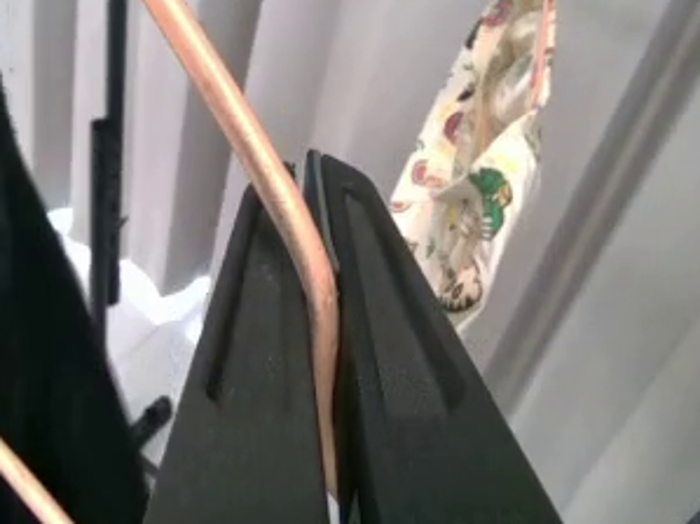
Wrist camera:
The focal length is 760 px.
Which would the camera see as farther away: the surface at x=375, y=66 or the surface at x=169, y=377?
It's the surface at x=169, y=377.
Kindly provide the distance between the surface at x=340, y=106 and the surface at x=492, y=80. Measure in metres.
It comes to 0.61 m.
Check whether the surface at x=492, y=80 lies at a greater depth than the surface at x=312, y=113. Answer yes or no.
No.
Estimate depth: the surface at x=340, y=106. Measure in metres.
1.19 m, roughly.
